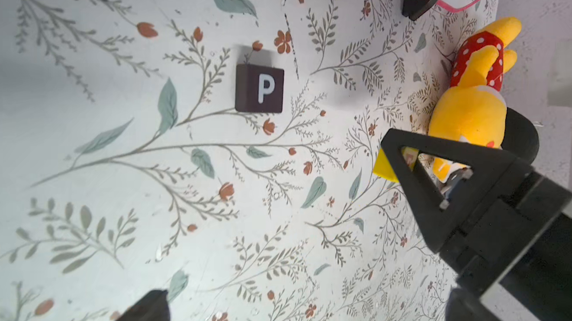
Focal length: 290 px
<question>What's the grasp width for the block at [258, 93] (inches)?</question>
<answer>Around 1.3 in</answer>
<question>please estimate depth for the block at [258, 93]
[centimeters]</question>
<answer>Around 19.2 cm</answer>
